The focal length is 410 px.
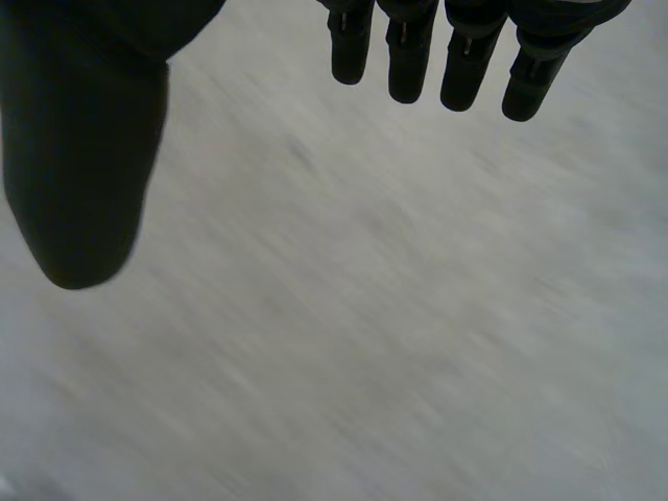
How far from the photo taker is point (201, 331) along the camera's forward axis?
58.5 centimetres

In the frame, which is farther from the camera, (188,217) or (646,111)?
(646,111)

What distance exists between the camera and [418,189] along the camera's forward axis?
678mm

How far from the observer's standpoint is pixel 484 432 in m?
0.656

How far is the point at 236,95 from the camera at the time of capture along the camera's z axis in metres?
0.631

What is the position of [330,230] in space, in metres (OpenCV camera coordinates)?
(0.000, -0.026, 0.640)

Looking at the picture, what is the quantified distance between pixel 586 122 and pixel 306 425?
2.412 feet

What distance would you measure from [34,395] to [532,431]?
2.442 ft

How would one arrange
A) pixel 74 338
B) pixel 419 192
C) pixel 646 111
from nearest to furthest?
pixel 74 338 < pixel 419 192 < pixel 646 111

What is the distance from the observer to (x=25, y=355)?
0.537 meters

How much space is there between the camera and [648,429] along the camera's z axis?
0.719m

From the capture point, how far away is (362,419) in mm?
619

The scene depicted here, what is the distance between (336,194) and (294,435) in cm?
36.6

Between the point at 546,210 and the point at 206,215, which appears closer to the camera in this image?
the point at 206,215

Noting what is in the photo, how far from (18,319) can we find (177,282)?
20.7 centimetres

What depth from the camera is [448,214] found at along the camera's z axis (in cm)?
68.5

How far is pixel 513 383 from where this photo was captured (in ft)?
2.218

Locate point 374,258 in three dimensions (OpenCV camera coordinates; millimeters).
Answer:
(69, 18, 650)

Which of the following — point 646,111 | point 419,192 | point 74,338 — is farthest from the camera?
point 646,111

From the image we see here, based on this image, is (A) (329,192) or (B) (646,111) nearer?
(A) (329,192)

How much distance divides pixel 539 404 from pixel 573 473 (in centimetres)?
12.9

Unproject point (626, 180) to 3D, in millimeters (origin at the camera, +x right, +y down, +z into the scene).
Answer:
(562, -127, 772)

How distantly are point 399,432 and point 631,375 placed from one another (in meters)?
0.446
